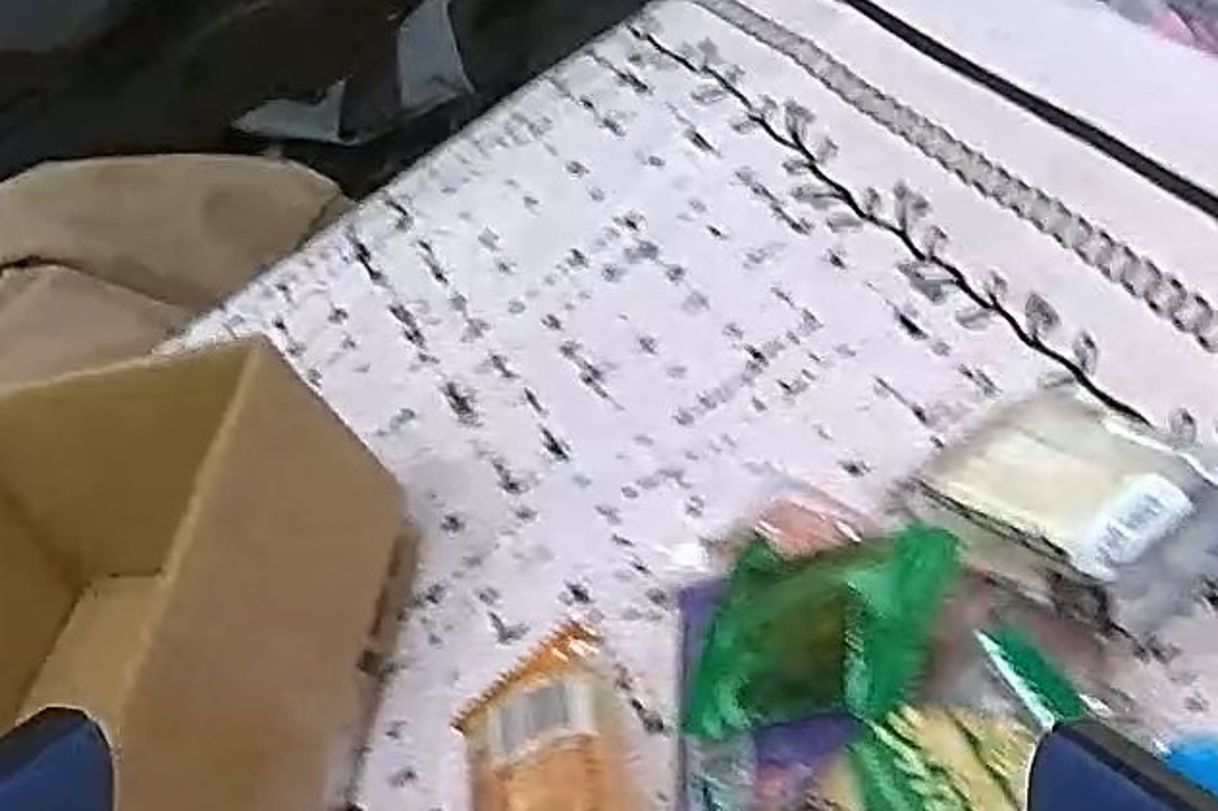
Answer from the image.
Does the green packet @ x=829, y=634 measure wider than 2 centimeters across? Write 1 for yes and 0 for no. 1
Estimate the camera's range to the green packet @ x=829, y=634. 28.3 centimeters
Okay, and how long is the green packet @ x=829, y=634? 4.9 centimeters
